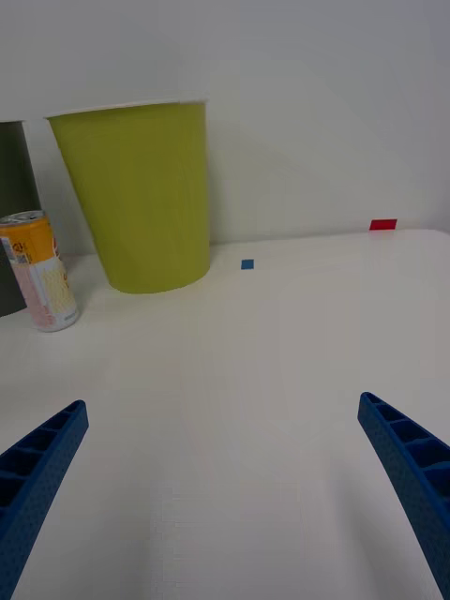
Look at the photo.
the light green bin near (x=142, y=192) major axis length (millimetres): 226
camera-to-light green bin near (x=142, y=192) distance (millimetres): 434
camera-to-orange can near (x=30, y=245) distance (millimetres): 390
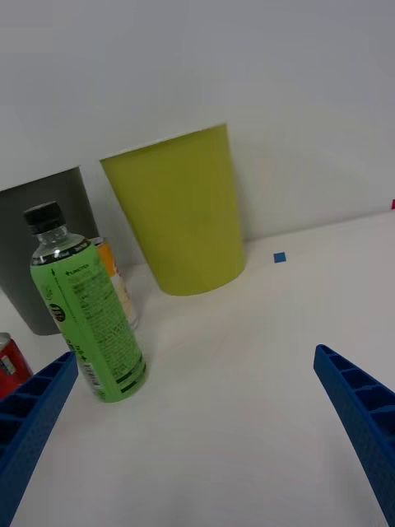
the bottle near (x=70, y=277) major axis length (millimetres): 207
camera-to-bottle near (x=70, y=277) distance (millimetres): 279
